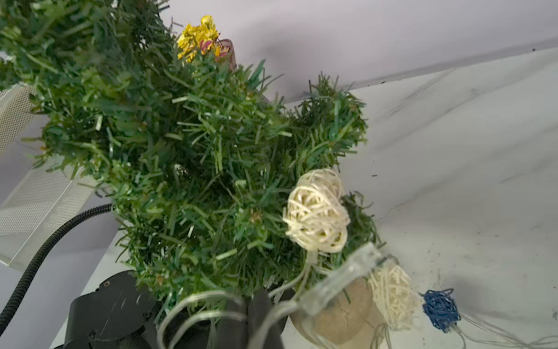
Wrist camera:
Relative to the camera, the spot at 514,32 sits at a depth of 45 cm.
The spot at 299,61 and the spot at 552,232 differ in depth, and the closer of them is the spot at 552,232.
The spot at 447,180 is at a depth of 40 cm.
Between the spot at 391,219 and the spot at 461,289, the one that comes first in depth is the spot at 461,289.
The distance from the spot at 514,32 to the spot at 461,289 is 34 cm.
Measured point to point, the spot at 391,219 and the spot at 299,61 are 34 cm apart.
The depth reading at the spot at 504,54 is 47 cm.
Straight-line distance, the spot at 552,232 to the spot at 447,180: 10 cm.
